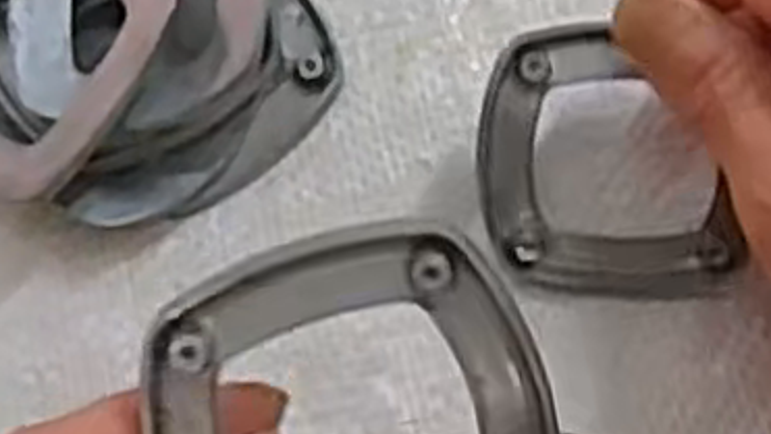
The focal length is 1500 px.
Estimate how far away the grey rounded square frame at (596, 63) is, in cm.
32.0
